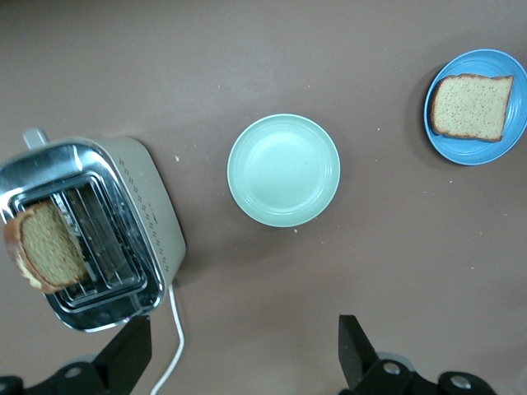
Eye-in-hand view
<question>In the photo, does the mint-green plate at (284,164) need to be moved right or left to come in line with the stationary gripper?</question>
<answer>left</answer>
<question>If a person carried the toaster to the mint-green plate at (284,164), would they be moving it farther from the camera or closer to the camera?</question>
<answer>farther</answer>
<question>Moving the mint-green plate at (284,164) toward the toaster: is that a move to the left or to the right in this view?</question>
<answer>left</answer>
